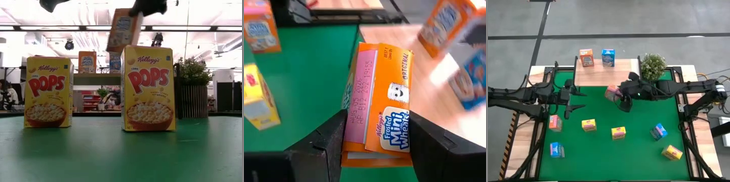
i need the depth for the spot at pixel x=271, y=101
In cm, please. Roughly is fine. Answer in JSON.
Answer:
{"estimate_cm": 33}
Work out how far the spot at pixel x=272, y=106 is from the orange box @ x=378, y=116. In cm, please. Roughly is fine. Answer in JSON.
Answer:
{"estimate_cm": 29}
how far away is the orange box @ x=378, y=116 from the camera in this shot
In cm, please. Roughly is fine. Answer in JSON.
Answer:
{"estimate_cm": 9}
